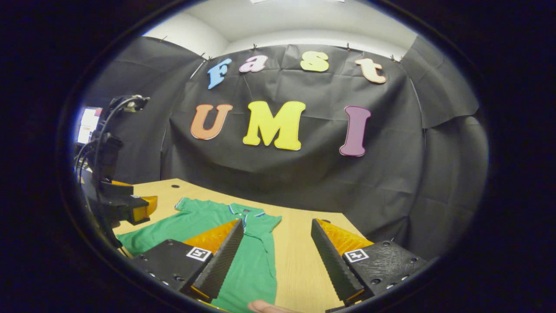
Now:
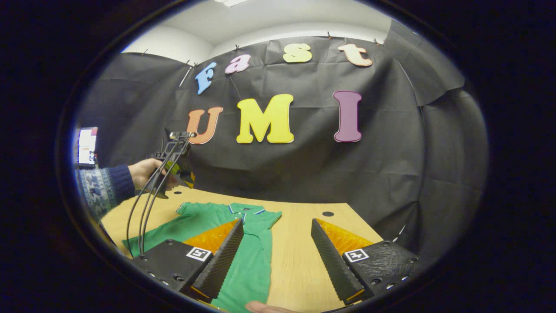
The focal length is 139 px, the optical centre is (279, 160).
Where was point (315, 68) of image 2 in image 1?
[330, 79]
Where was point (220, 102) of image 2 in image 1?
[231, 100]
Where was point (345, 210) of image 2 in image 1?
[341, 219]
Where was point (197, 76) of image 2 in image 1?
[210, 70]
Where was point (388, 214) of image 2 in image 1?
[380, 226]
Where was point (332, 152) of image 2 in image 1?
[334, 164]
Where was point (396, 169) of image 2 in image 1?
[392, 185]
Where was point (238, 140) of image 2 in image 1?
[244, 140]
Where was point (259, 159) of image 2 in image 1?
[264, 162]
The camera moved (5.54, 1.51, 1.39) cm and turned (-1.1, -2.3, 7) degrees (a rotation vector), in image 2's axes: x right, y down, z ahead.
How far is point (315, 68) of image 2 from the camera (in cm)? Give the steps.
In image 1: (330, 79)
Lens distortion: too large to triangulate
Estimated depth ≈ 64.4 cm
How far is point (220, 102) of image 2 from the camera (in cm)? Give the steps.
In image 1: (231, 100)
Lens distortion: too large to triangulate
Estimated depth ≈ 84.0 cm
